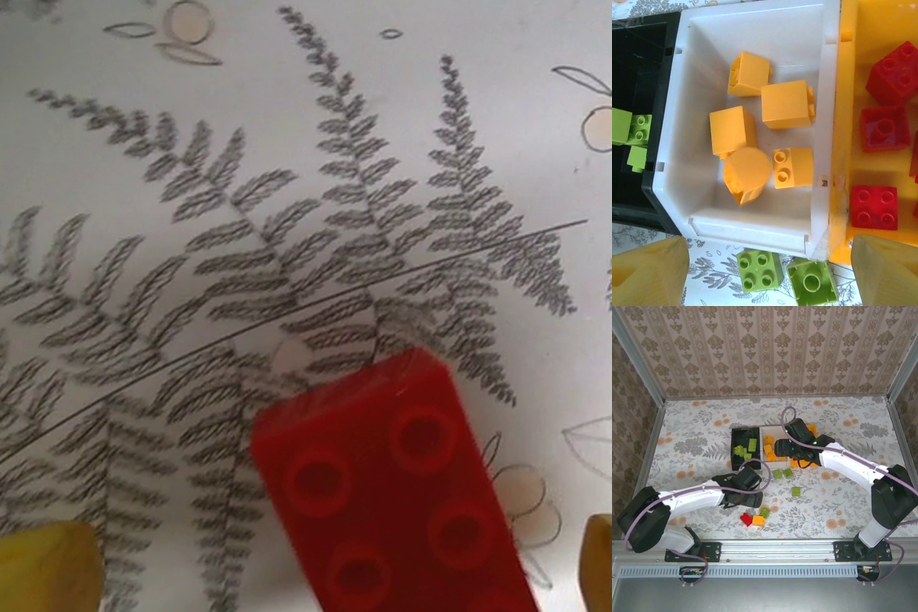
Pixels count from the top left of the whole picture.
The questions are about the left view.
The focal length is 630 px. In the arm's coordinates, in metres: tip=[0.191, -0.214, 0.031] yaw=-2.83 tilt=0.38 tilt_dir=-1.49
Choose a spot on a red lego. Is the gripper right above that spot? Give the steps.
Red lego: pixel (396, 534)
Spot straight below the gripper: (340, 546)
Offset right in the picture: about 0.008 m
Offset up in the picture: about 0.003 m
Picture right, in the arm's axes = (cos(yaw), sin(yaw)) = (cos(-2.83), sin(-2.83)) = (-0.952, -0.307)
Picture up, in the arm's axes = (-sin(yaw), cos(yaw)) = (0.307, -0.952)
Move = offset right * picture right + offset up * picture up = 0.008 * (-0.952, -0.307) + 0.003 * (0.307, -0.952) = (-0.007, -0.005) m
New position = tip + move = (0.191, -0.214) + (-0.007, -0.005) = (0.184, -0.219) m
Length of the move = sqrt((-0.007)^2 + (-0.005)^2) = 0.009 m
Lined up (within 0.02 m)? 0.009 < 0.02, so yes
